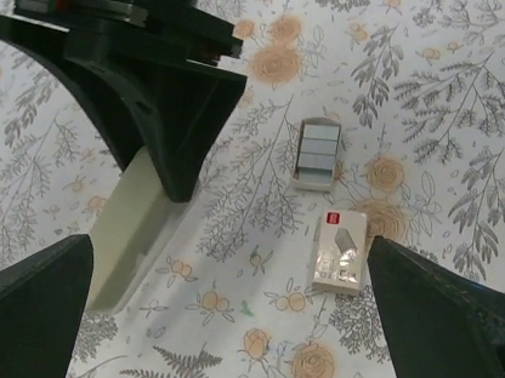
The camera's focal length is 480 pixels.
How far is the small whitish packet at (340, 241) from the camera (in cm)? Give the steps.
Actual span ~ 5.4 cm
Endpoints: (334, 291), (345, 211)
Span in pixels = sqrt((345 - 334)**2 + (291 - 211)**2) = 81 px
Depth = focal length * actual span / span in pixels = 480 * 5.4 / 81 = 32.0 cm
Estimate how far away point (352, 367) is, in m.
0.30
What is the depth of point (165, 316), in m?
0.34
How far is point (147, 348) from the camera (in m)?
0.33
